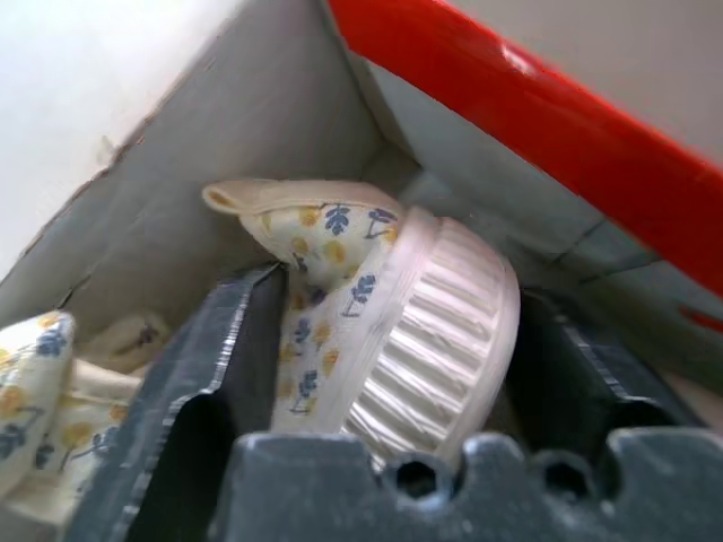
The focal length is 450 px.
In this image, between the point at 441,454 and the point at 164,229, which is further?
the point at 164,229

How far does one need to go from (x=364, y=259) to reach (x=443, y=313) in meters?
0.020

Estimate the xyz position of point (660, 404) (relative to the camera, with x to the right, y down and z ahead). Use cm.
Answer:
(4.1, 1.8, 6.0)

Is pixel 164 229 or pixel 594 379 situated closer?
pixel 594 379

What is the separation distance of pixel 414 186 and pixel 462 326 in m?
0.064

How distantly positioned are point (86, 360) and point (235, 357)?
5.2cm

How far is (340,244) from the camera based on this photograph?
3.55 inches

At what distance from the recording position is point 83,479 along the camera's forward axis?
8.3cm

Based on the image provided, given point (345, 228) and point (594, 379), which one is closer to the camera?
point (594, 379)

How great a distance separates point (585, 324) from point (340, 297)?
0.043 metres

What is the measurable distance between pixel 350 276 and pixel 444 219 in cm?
2.2

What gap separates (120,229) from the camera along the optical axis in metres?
0.094

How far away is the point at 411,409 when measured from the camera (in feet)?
0.241

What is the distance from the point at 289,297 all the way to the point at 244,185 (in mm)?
27

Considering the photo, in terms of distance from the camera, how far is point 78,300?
9.6cm

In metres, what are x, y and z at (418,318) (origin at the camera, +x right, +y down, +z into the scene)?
(0.011, 0.008, 0.077)

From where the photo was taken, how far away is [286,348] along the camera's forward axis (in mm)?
94

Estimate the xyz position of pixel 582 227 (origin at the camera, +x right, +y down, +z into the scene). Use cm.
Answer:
(4.3, -0.9, 8.4)

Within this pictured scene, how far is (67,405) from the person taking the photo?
3.36 inches

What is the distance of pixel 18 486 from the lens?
0.083m

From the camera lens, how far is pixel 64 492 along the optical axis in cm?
8.3
